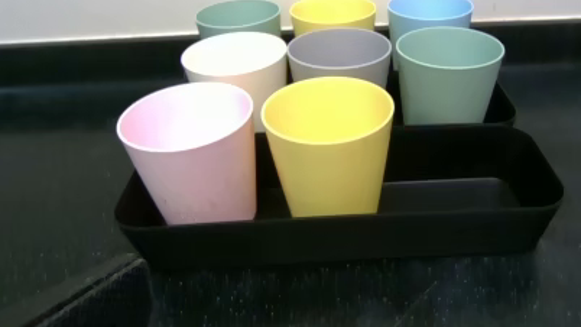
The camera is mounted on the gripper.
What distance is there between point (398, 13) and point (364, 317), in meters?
Close to 0.259 m.
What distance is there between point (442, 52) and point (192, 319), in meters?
Close to 0.269 m.
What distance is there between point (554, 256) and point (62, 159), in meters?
Close to 0.394 m.
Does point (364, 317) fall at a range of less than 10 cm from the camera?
no
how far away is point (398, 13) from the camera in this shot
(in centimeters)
Point (398, 13) sits about 39.4 cm away.
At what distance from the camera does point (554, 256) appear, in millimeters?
274 mm from the camera.
